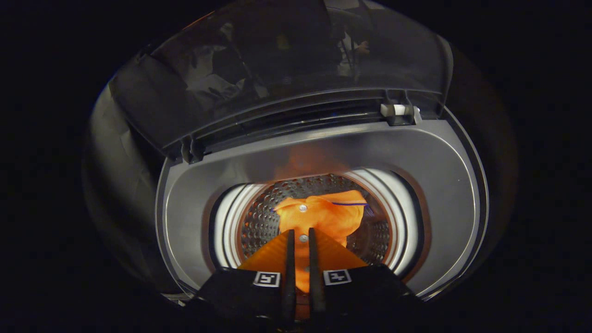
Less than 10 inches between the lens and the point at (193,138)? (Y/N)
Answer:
Y.
